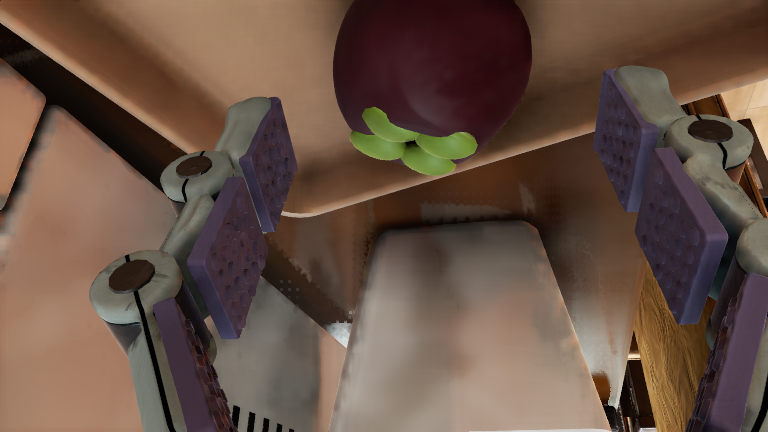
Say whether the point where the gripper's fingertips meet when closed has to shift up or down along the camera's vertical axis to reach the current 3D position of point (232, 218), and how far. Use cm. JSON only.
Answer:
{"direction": "down", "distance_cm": 1.7}

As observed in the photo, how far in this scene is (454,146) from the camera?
152 mm

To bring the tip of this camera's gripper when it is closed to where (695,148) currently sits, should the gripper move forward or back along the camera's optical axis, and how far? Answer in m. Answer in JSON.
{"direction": "back", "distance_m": 0.032}

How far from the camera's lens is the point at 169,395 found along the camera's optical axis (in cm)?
7.9

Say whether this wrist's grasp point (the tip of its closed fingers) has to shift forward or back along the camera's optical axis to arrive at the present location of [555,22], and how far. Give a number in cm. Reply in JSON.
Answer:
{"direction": "forward", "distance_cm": 4.3}

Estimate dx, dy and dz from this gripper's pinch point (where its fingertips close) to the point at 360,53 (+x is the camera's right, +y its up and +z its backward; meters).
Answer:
(-0.019, 0.024, -0.007)

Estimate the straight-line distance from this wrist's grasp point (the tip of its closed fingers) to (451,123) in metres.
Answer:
0.010

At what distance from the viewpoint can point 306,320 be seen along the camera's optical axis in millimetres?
380

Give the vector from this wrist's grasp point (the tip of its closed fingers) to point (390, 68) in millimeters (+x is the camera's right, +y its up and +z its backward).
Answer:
(-12, 19, -2)

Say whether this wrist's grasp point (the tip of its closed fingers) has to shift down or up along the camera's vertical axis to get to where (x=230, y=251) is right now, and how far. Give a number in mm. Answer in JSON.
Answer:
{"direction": "down", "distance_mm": 24}

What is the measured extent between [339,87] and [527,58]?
5.3cm

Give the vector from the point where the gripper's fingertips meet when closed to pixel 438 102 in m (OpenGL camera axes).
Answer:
(0.000, 0.011, -0.003)

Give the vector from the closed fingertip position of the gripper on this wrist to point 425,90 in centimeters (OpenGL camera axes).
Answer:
(-0.3, 1.4, -0.1)

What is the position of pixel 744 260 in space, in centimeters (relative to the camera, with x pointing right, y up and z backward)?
(5.4, -0.7, -8.6)

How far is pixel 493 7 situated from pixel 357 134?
5.0 centimetres

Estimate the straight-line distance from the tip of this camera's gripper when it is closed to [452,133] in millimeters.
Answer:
12

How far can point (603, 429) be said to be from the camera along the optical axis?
22.7cm

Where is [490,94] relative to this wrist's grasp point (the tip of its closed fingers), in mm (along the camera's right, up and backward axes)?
(14, 15, -10)

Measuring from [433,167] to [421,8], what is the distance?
0.046m

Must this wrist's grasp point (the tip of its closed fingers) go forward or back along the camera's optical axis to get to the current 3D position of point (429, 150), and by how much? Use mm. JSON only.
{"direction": "forward", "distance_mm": 20}
